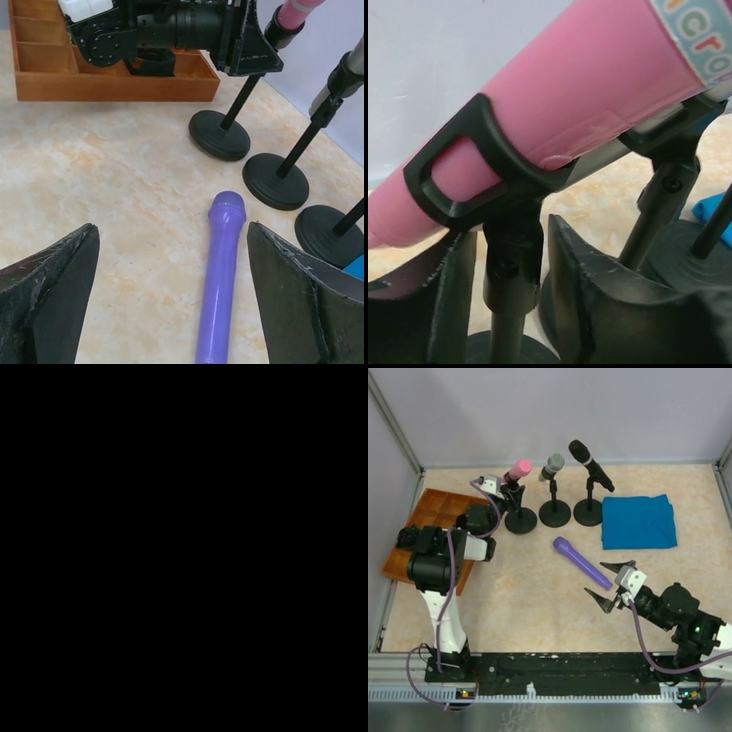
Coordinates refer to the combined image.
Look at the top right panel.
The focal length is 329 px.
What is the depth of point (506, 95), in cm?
8.6
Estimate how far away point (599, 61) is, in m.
0.075
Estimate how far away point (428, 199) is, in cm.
10.3
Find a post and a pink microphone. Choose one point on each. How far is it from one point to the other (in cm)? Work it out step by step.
Post: pixel (512, 288), depth: about 12.5 cm
Pink microphone: pixel (580, 98), depth: about 7.9 cm
Offset across the image: about 6.3 cm
Depth offset = 12.5 - 7.9 = 4.6 cm
Total distance = sqrt(offset across the image^2 + depth offset^2) = sqrt(6.3^2 + 4.6^2) = 7.8 cm
